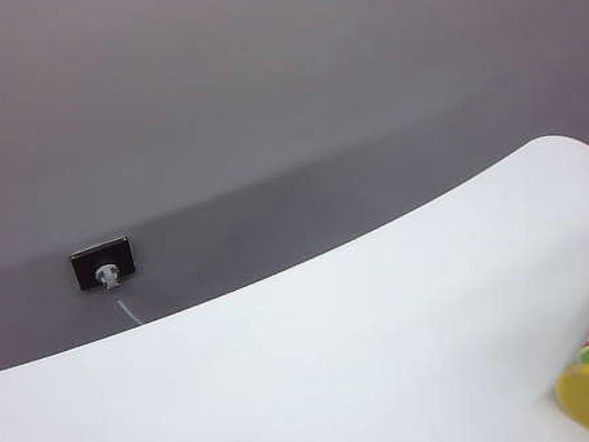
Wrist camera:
viewer distance to the spot at pixel (159, 261) - 101.5 cm
viewer distance to the spot at pixel (437, 222) - 60.7 cm
viewer distance to the spot at pixel (306, 99) - 92.4 cm
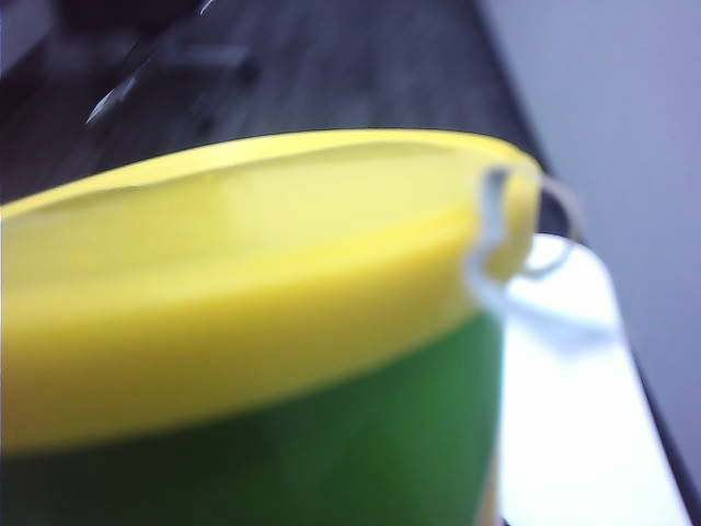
viewer distance to the spot at pixel (631, 386) - 32.9 cm
viewer distance to the spot at pixel (526, 467) - 29.7 cm
viewer distance to the spot at pixel (556, 495) - 28.4 cm
